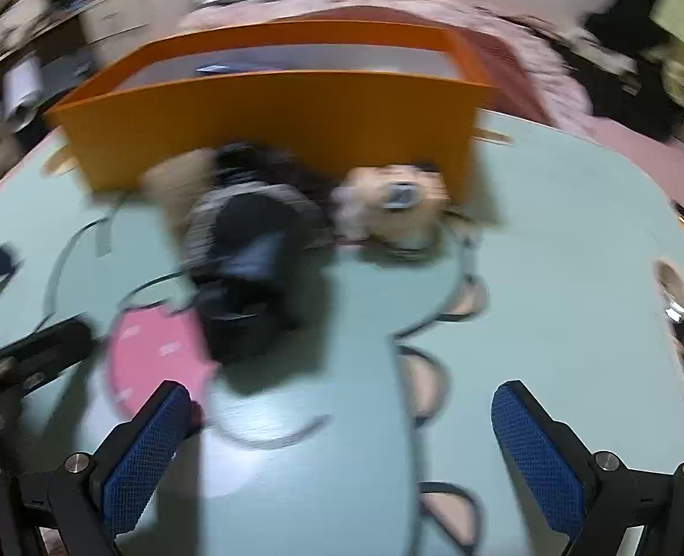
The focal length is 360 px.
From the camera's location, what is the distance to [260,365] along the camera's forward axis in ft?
0.403

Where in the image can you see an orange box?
[284,126]

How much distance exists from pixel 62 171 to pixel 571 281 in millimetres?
362

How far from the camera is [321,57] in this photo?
22.5 centimetres

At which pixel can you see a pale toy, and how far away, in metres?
[394,201], 0.132 metres

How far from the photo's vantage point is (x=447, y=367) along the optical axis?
123mm

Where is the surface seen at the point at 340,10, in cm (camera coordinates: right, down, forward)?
(-0.1, -29.0, 30.9)

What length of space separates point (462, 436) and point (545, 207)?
0.144 meters

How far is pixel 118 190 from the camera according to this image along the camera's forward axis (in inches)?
7.46

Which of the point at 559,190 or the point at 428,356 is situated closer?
the point at 428,356

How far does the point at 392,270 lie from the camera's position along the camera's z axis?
0.151 m

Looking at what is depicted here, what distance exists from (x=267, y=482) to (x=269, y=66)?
0.829 feet

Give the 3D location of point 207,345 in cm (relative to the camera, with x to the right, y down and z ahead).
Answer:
(-4.3, 2.1, 10.7)

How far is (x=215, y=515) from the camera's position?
0.088 m

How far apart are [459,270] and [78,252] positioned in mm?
198

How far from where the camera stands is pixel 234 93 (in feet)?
0.441

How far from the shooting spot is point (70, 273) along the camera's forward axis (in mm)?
150

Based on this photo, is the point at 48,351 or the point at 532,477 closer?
the point at 532,477

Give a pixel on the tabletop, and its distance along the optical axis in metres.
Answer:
(575, 266), 0.154 metres
